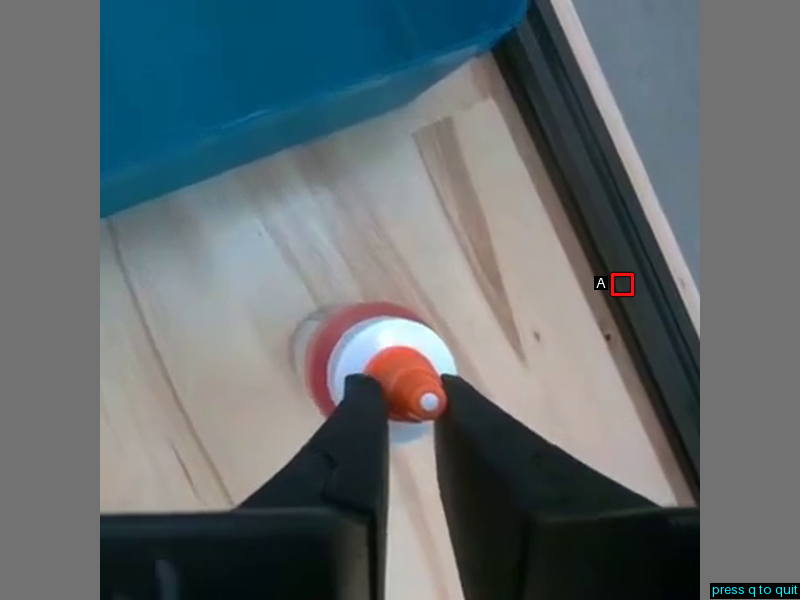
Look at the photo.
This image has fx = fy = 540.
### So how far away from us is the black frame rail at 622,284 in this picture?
22.8 centimeters

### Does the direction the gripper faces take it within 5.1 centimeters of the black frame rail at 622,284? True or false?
false

